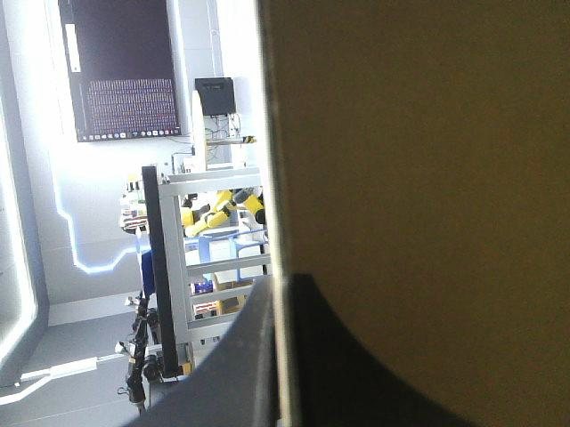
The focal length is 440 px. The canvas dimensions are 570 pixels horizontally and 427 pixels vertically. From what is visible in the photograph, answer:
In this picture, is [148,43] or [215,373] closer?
[215,373]

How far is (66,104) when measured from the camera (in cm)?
453.0

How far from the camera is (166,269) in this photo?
1734mm

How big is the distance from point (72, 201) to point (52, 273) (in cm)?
82.9

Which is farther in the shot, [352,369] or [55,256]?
[55,256]

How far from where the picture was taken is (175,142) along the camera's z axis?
483.5cm

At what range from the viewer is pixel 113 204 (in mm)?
4810

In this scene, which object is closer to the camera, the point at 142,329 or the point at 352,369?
the point at 352,369

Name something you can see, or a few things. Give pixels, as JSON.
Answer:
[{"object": "board", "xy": [419, 179]}]

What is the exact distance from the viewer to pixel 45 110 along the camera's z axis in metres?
4.499

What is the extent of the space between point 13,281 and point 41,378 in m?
2.636

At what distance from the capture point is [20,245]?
4.309m

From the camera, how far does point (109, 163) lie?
4729mm

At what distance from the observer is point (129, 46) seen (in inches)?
179.58

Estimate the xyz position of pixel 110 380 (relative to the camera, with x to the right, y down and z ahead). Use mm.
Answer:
(-1428, 1585, 3726)

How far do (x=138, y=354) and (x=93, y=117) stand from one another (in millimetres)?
3310

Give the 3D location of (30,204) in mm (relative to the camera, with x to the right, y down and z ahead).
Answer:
(-2579, 129, 4579)

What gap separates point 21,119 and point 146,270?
333.0cm
